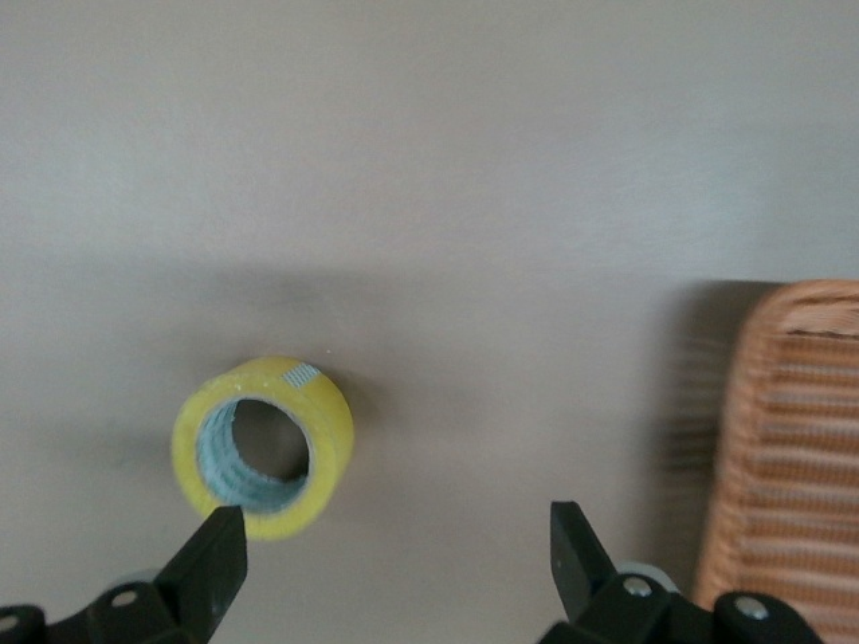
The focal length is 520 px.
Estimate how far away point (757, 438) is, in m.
0.321
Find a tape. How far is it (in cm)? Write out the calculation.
Position in the image: (212, 475)
Opposite edges: (184, 406), (338, 479)
Size in the image = √((338 − 184)² + (479 − 406)²) = 170 px
Real size ≈ 10.3 cm
Distance = focal length × real size ÷ size in the image = 520 × 10.3 ÷ 170 = 31.5 cm
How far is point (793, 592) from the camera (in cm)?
33.3
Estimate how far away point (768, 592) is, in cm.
33.3
